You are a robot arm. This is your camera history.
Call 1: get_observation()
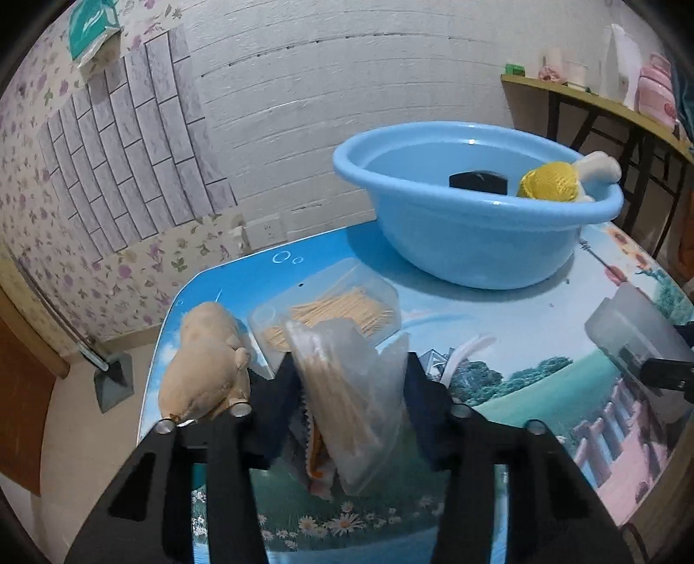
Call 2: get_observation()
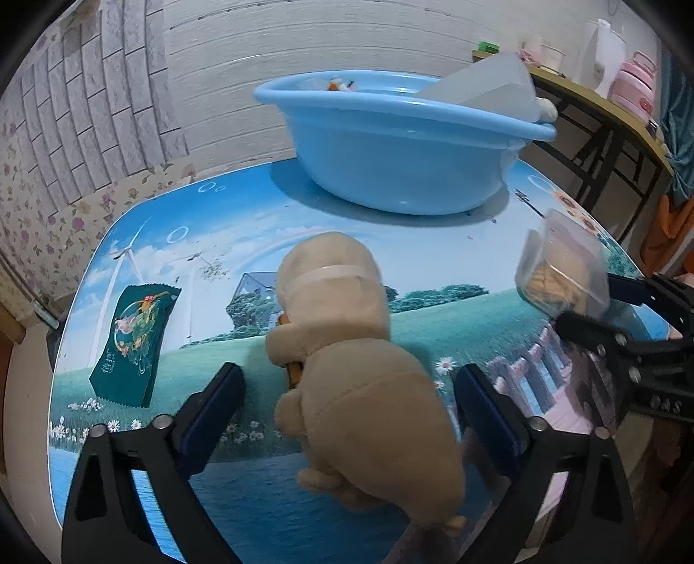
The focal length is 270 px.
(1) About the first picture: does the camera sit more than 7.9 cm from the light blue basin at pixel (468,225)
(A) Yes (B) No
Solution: A
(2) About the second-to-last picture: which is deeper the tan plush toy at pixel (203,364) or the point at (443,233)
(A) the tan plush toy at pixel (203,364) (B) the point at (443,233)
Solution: B
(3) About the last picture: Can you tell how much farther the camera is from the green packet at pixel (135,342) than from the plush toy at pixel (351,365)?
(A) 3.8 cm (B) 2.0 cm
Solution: A
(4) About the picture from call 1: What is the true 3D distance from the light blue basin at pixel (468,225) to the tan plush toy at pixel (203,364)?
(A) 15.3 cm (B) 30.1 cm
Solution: A
